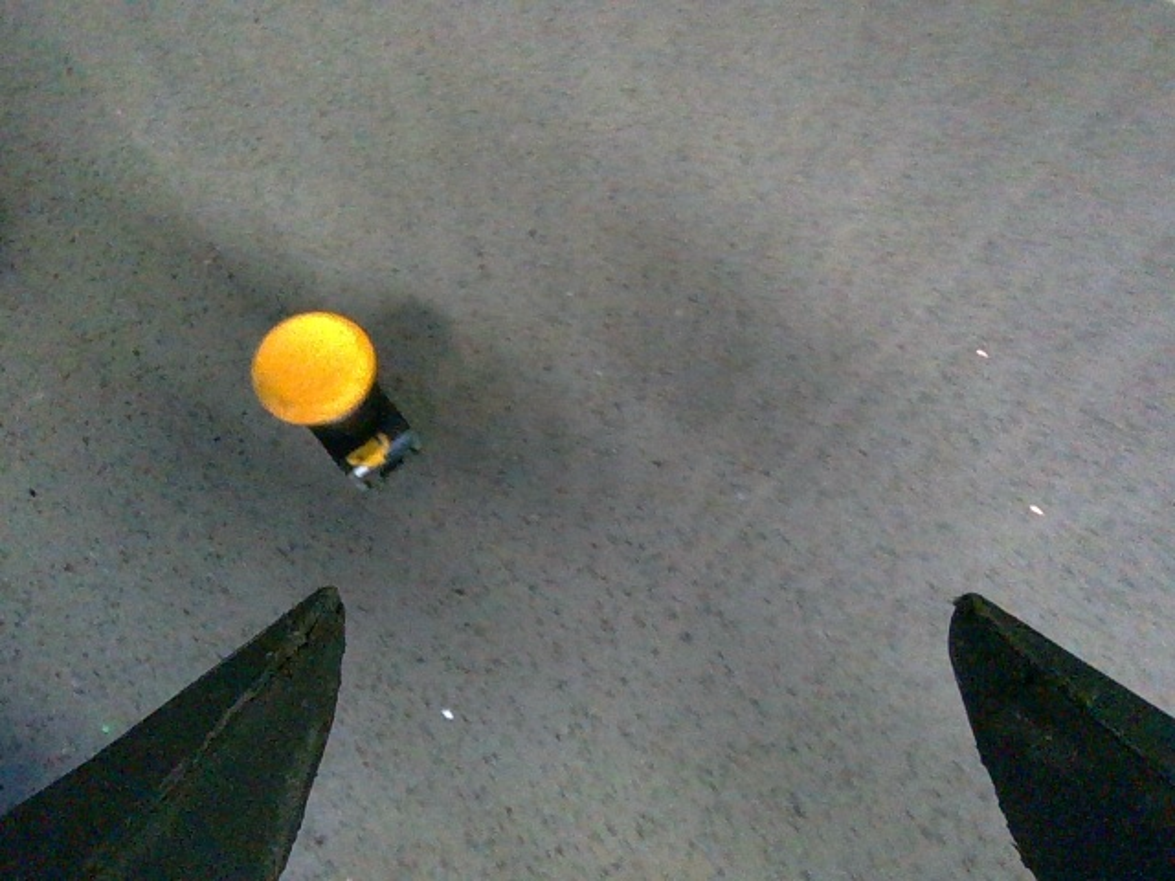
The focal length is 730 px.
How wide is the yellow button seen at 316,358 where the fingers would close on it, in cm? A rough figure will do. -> 4 cm.
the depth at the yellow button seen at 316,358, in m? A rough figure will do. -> 0.22 m.
